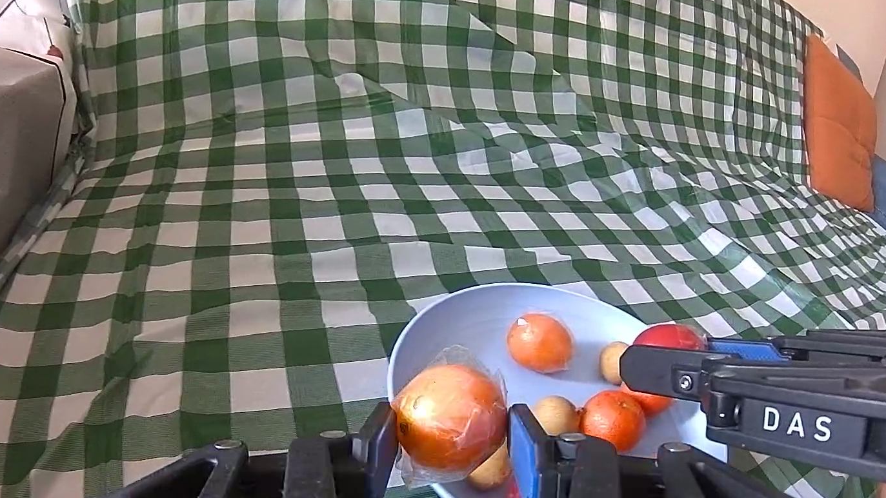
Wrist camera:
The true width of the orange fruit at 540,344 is 0.041 meters.
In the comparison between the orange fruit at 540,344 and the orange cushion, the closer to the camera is the orange fruit.
